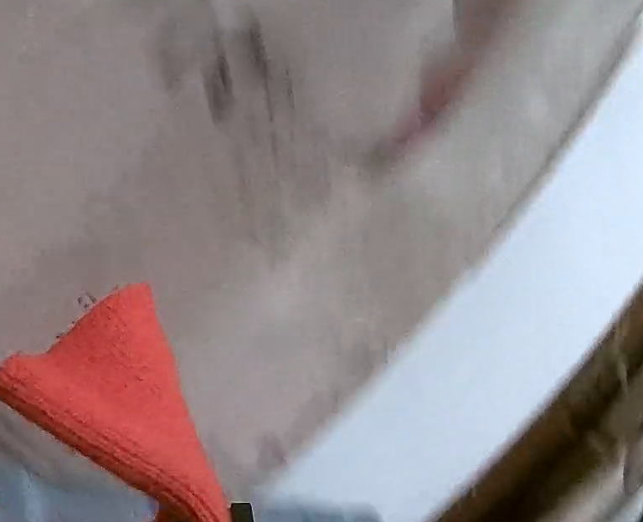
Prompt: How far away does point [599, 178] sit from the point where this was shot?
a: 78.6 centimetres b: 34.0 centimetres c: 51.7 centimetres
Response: c

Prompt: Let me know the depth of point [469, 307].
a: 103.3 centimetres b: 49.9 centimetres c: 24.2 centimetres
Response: b

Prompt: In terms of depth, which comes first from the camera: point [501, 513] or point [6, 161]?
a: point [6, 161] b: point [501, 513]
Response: a

